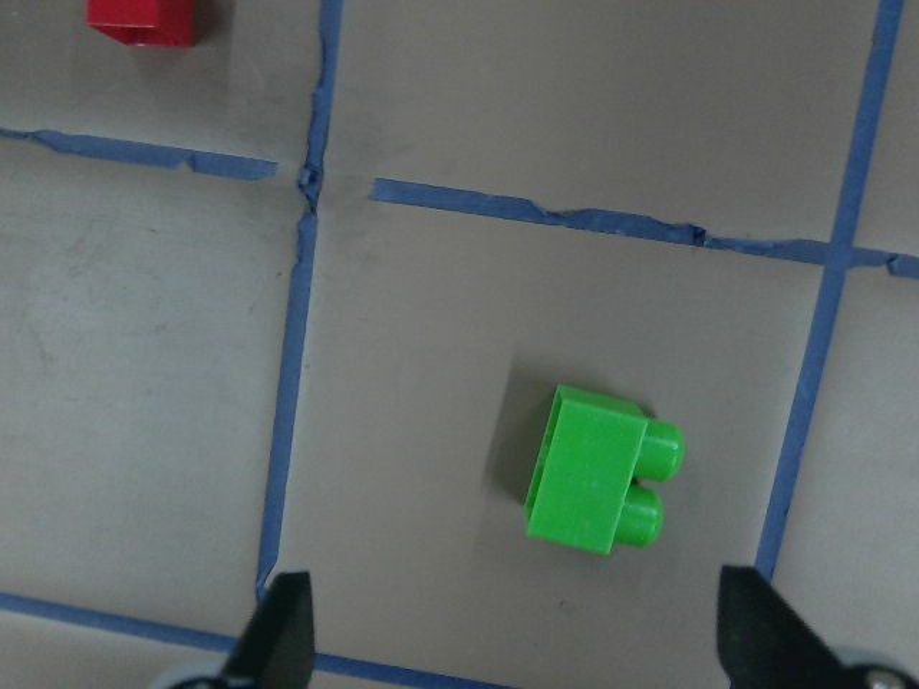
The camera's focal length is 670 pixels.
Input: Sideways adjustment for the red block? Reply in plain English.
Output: 146mm to the left, roughly.
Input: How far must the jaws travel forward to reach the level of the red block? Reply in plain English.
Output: 131mm or so.
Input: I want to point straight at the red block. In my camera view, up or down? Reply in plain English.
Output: Should be up.
